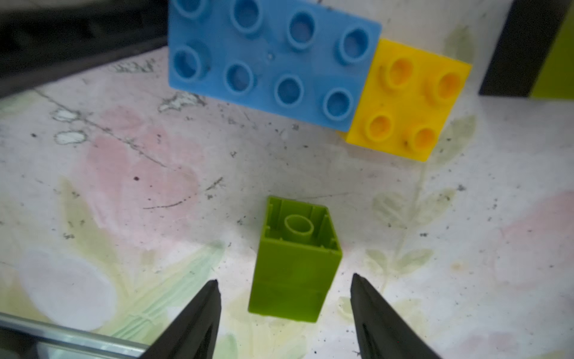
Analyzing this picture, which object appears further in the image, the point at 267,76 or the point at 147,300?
the point at 147,300

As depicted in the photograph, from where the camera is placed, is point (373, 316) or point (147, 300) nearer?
point (373, 316)

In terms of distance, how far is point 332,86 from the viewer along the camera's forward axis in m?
0.07

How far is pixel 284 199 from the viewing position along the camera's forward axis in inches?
4.00

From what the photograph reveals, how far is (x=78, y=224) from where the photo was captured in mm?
111

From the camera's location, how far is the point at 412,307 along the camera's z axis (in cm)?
13.1

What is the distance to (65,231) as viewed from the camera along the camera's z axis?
0.11m

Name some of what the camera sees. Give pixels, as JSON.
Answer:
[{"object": "loose green brick", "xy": [294, 267]}]

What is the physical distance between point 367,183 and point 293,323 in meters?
0.10

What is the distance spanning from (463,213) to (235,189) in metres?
0.12

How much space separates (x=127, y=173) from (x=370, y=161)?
0.12 meters

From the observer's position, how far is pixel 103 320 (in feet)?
0.46

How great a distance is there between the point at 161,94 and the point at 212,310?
89 millimetres

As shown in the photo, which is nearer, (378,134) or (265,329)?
(378,134)

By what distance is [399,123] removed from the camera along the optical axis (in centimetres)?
7.1

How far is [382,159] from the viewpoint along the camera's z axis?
0.10 meters

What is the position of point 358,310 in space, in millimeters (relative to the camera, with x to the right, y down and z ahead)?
(33, 54, 88)

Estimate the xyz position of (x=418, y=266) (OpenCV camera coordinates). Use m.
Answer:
(0.080, 0.049, 0.119)
